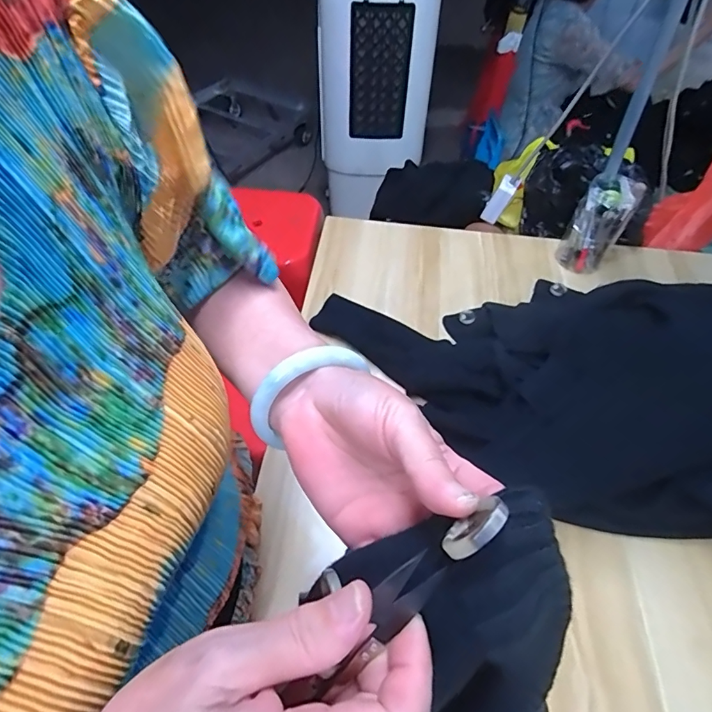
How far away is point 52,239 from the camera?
17.1 centimetres

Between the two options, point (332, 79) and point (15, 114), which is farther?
point (332, 79)

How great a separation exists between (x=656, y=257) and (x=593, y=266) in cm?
14.4

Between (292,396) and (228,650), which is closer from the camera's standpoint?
(228,650)

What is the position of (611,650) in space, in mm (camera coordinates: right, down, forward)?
(264, 304, 478)

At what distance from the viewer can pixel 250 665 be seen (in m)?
0.148

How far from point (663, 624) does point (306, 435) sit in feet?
1.660

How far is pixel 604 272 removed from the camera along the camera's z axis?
2.786ft

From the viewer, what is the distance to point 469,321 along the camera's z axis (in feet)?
2.444

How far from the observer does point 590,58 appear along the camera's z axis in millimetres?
1452

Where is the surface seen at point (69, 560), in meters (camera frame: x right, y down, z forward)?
(-0.103, 0.074, 0.167)

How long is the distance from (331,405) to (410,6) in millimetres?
1478

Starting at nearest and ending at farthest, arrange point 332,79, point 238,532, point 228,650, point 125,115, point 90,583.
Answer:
point 228,650 < point 90,583 < point 125,115 < point 238,532 < point 332,79

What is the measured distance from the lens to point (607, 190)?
30.23 inches

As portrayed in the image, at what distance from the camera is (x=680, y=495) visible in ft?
1.631

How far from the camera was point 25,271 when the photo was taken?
16.6 cm

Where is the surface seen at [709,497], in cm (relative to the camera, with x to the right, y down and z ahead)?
(37.2, 14.9, 48.8)

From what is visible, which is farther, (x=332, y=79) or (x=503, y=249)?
(x=332, y=79)

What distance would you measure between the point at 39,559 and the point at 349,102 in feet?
5.267

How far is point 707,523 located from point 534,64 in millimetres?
1602

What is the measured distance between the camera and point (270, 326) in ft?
0.935

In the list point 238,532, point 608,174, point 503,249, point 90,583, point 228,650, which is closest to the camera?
point 228,650

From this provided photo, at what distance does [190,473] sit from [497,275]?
2.364 ft
